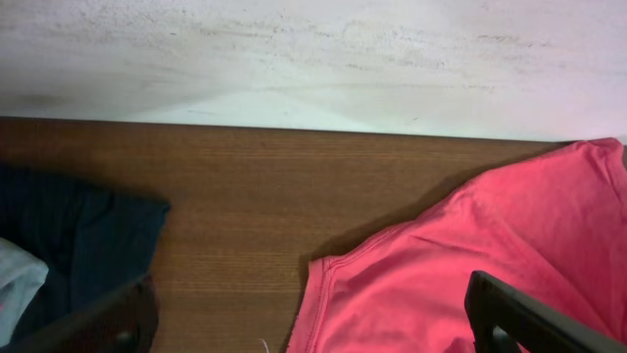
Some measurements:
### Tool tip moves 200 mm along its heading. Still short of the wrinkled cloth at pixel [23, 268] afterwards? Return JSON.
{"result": false}

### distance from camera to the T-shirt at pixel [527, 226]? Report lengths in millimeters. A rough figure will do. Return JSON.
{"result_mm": 315}

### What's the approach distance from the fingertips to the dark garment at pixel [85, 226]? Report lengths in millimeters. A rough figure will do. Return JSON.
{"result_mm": 109}

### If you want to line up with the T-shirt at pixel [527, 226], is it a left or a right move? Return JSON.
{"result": "right"}

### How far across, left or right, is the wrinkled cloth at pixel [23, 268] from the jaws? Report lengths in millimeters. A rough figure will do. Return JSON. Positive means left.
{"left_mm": 181}

